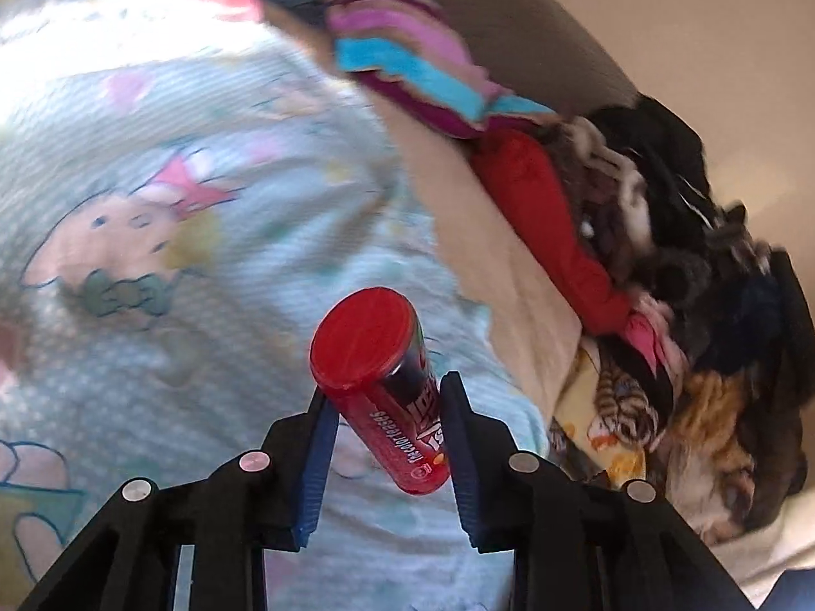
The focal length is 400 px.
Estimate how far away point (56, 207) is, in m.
0.129
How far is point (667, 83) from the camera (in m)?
1.153
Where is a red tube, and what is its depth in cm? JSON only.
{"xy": [385, 385], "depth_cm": 10.0}
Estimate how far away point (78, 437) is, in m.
0.103
